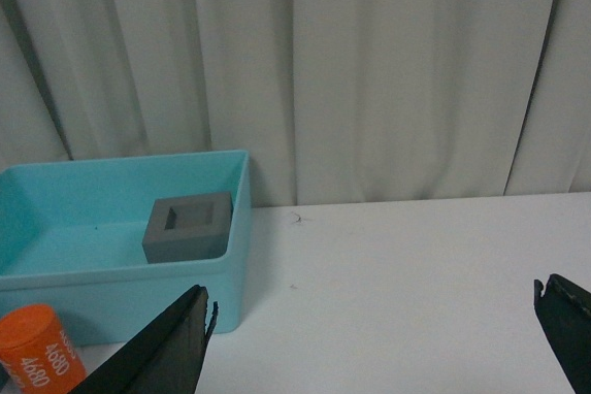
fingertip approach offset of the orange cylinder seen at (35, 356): 5.5 in
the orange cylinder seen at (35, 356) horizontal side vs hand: left
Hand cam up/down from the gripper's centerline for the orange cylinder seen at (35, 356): down
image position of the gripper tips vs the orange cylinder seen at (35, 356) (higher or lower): higher
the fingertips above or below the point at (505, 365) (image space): above
